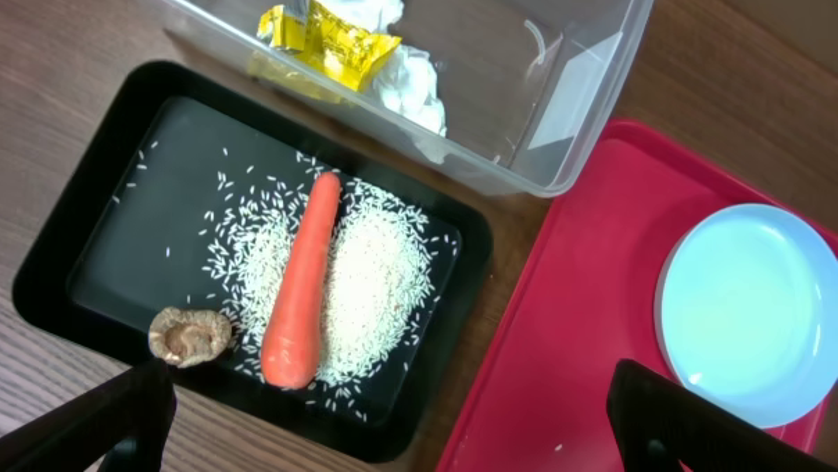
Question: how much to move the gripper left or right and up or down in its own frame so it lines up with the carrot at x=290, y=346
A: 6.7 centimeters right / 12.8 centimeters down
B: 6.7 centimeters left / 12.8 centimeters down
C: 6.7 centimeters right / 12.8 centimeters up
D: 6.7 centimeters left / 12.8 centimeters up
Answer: B: 6.7 centimeters left / 12.8 centimeters down

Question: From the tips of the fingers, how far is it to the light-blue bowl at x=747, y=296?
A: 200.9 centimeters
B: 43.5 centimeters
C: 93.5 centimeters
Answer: B: 43.5 centimeters

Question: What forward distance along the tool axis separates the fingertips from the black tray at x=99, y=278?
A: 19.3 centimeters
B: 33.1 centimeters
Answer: A: 19.3 centimeters

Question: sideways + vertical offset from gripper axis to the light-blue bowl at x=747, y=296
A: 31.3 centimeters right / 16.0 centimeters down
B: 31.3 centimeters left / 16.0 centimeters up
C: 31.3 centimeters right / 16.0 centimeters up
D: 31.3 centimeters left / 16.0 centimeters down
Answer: A: 31.3 centimeters right / 16.0 centimeters down

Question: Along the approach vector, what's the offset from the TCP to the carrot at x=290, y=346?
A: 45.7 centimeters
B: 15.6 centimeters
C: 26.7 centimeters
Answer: B: 15.6 centimeters

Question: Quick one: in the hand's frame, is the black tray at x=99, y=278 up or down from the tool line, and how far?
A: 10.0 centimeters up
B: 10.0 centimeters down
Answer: B: 10.0 centimeters down

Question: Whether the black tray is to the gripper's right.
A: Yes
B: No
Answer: B: No

